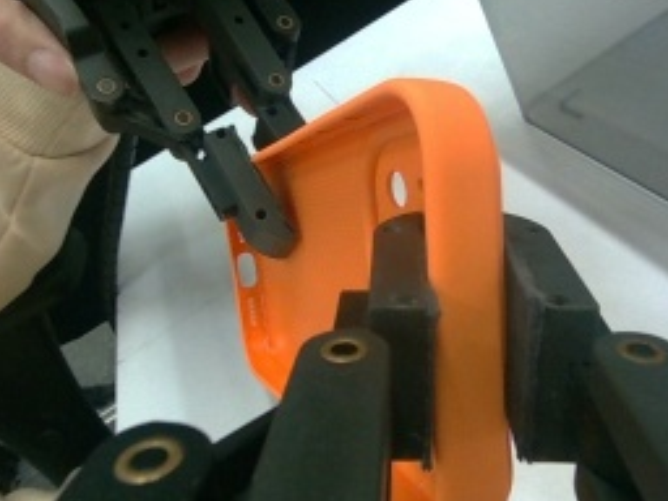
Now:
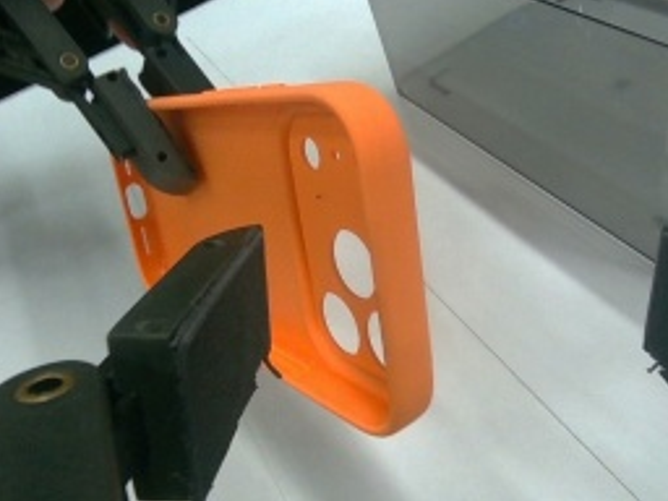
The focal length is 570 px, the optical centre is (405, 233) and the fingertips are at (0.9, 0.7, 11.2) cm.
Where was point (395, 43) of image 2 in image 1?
[520, 67]
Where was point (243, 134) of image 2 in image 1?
[334, 174]
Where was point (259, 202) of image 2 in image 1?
[349, 255]
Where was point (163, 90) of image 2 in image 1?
[267, 142]
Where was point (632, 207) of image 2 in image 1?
out of view
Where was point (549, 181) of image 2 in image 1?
out of view
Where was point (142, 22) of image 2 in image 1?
[258, 83]
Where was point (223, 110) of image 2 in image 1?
[314, 148]
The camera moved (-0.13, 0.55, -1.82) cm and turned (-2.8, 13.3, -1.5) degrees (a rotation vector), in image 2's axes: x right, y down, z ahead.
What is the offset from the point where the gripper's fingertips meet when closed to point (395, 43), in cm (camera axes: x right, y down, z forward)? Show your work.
Match in image 1: (520, 67)
Lens distortion: small
Without the rotation = (520, 67) rotated by (2.8, -13.3, 1.5) degrees = (391, 41)
Parallax in x = 391 - 395 = -4 px, too small to triangulate
Depth by eye ≈ 30.7 cm
Right of the camera = (x - centre x) × depth / focal length = (395 - 405) × 30.7 / 570 = -0.5 cm
Down from the camera = (y - centre y) × depth / focal length = (43 - 233) × 30.7 / 570 = -10.2 cm
Offset = (right, down, depth) - fingertips = (-0.5, -10.2, 30.7) - (0.9, 0.7, 11.2) = (-1.4, -10.9, 19.5) cm
Would closing now pinch that exact spot? no
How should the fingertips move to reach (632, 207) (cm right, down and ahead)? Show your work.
Match in image 1: out of view, so can't triangulate
Depth by eye ≈ 22.0 cm
Right of the camera = (x - centre x) × depth / focal length = (632 - 405) × 22.0 / 570 = 8.8 cm
Down from the camera = (y - centre y) × depth / focal length = (207 - 233) × 22.0 / 570 = -1.0 cm
Offset = (right, down, depth) - fingertips = (8.8, -1.0, 22.0) - (0.9, 0.7, 11.2) = (7.9, -1.7, 10.8) cm
Would closing now pinch that exact spot? no
